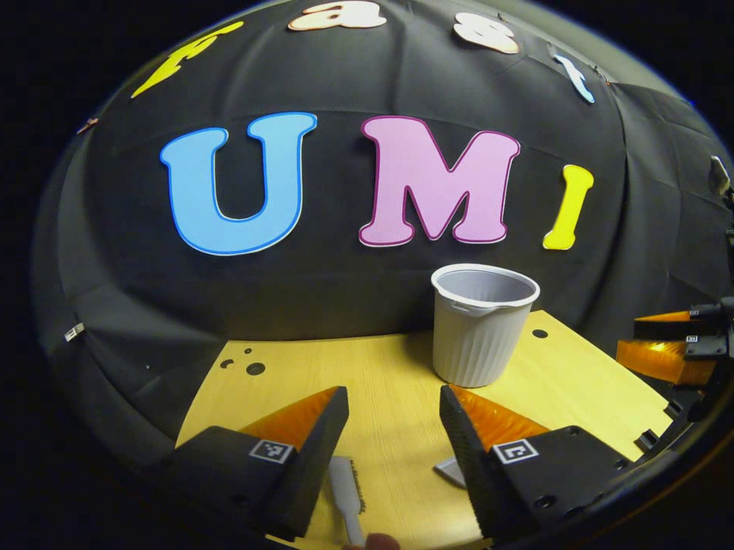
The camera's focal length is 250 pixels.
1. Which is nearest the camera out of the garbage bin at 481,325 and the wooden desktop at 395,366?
the garbage bin
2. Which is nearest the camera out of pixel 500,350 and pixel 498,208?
pixel 500,350
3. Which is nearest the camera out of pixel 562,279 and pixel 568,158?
pixel 568,158
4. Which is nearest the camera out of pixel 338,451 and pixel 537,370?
pixel 338,451
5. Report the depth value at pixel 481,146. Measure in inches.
14.1 inches
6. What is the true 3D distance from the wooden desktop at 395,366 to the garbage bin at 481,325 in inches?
9.8 inches
